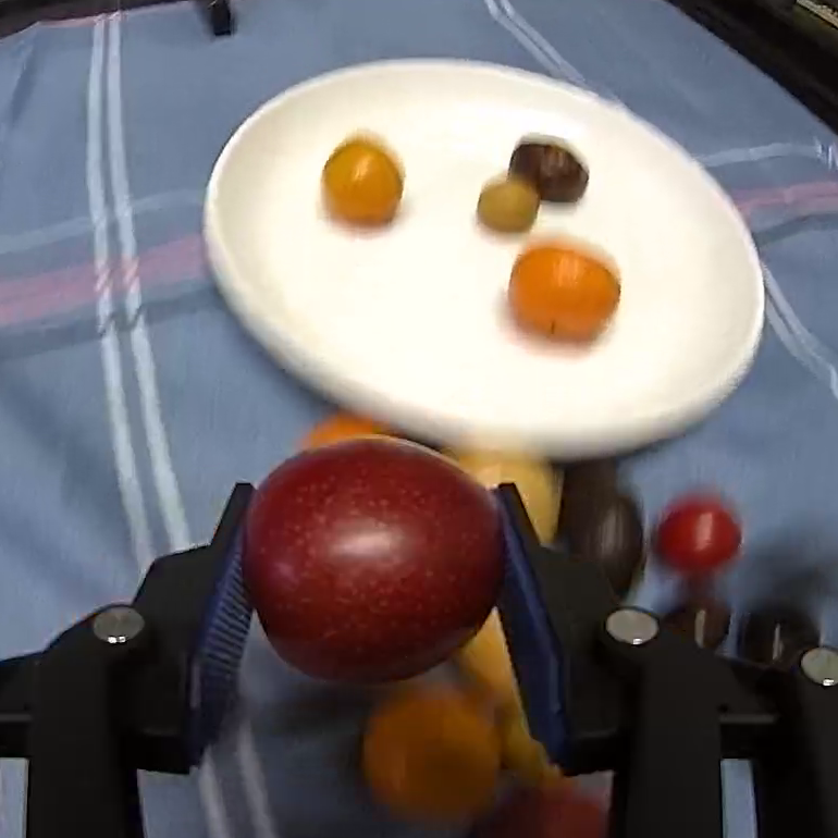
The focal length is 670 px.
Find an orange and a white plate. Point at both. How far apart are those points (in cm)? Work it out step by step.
Orange: pixel (563, 293), depth ≈ 24.7 cm
White plate: pixel (393, 322), depth ≈ 27.4 cm
Difference across the image ≈ 6.5 cm
Depth difference = 27.4 - 24.7 = 2.7 cm
Total distance = √(difference across the image² + depth difference²) = √(6.5² + 2.7²) = 7.0 cm
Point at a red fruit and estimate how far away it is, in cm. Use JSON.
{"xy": [374, 549], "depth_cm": 9.0}
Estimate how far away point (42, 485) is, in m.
0.209
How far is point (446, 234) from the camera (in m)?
0.313
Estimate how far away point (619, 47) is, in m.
0.470
